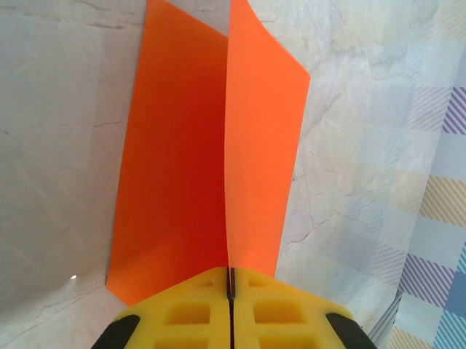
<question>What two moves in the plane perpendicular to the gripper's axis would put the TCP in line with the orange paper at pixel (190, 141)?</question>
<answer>It's 15 mm left and 37 mm up in the gripper's frame.</answer>
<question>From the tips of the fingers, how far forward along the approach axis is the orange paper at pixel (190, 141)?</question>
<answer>34 mm ahead.</answer>
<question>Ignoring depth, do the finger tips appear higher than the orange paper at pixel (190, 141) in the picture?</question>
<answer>No.</answer>
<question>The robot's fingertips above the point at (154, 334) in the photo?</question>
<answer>Yes.</answer>
